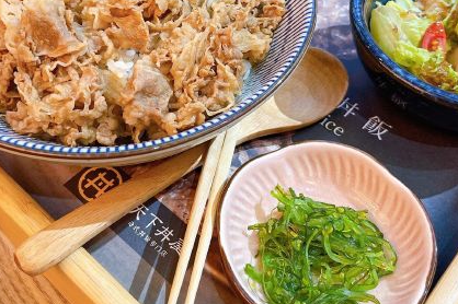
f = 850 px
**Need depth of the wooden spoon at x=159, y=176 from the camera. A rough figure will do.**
Roughly 0.45 m from the viewpoint.

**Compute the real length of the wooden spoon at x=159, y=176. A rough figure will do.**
0.20 m.

